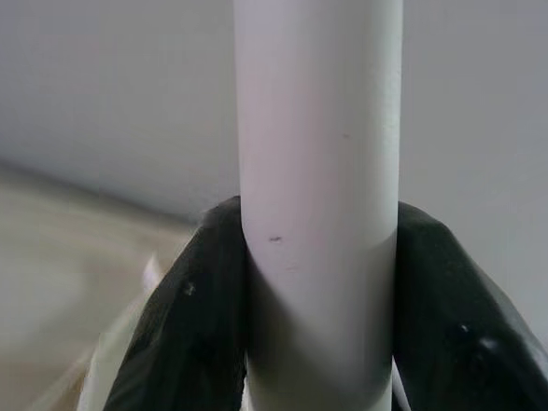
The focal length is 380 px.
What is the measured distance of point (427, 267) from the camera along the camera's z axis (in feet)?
0.212

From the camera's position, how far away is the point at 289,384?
0.237ft

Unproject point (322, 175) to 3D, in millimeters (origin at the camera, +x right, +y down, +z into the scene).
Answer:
(8, -5, 65)

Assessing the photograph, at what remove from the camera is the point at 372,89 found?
2.60 inches

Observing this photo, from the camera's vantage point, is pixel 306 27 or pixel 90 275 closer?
pixel 306 27

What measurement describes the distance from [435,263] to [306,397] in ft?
0.115

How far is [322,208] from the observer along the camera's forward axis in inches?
2.59

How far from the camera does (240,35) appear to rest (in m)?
0.071

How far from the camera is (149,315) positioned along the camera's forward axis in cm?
6.1

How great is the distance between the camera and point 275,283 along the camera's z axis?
70mm

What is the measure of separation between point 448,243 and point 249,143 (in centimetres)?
4.1

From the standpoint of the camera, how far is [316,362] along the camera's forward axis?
0.070 m

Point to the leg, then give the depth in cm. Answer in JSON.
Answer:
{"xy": [315, 180], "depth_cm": 6.5}

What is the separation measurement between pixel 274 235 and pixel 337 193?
14mm

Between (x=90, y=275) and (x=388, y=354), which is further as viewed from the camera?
(x=90, y=275)

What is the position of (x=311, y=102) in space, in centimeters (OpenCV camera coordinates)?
(0.6, -1.8, 6.4)
